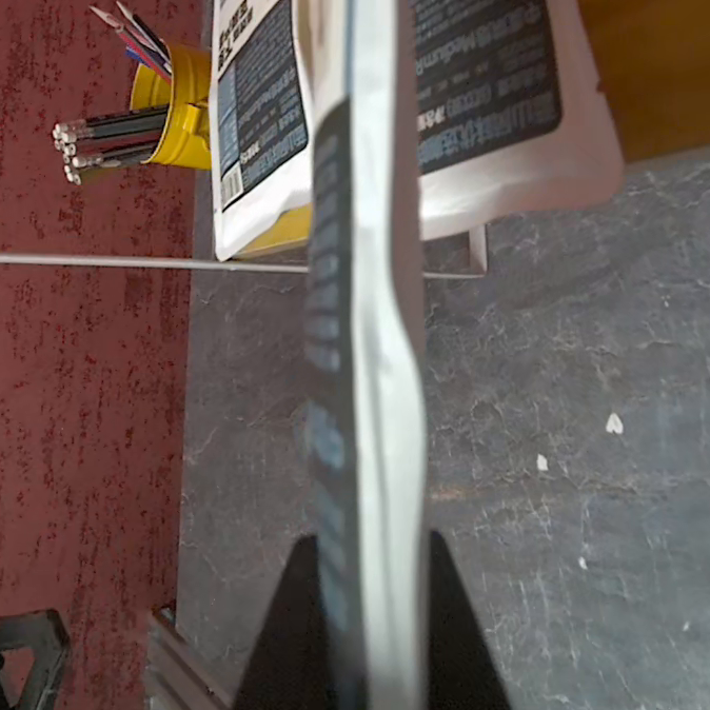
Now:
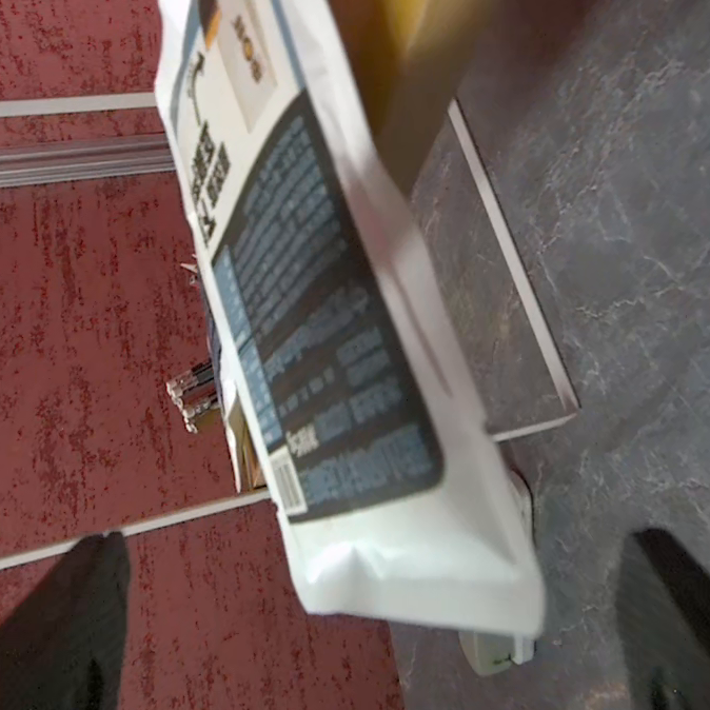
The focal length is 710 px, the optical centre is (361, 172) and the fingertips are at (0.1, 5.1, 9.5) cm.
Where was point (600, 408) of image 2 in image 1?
[526, 272]
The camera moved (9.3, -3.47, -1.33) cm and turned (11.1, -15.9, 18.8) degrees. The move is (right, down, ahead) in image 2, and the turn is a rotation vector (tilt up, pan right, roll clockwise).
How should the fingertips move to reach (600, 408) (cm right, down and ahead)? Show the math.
Same point in image 1: (526, 272)
Lens distortion: small
With the camera's turn undone = (526, 272) rotated by (-11.1, 15.9, -18.8) degrees = (818, 332)
Shift in x = 818 - 600 = 218 px
Pixels from centre = 818 - 361 = 457 px
Depth = (focal length × move right - pixels from centre × move ahead) / shift = (710 × 9.3 - 457 × (-1.33)) / 218 = (6603 - (-607.81)) / 218 = 7210.81 / 218 = 33.1 cm
Right of the camera ≈ 11.2 cm
Down from the camera ≈ 10.3 cm
Offset = (right, down, depth) - fingertips = (11.2, 10.3, 33.1) - (0.1, 5.1, 9.5) = (11.1, 5.2, 23.6) cm
Between the fingers? no
